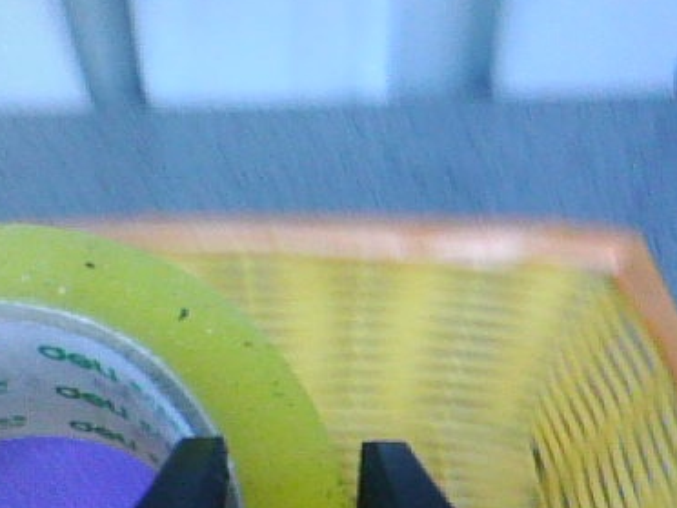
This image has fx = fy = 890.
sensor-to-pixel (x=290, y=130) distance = 18.0 inches
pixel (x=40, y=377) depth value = 5.7 inches
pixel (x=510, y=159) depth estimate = 17.6 inches
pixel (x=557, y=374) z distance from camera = 12.5 inches
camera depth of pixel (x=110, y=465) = 9.2 inches
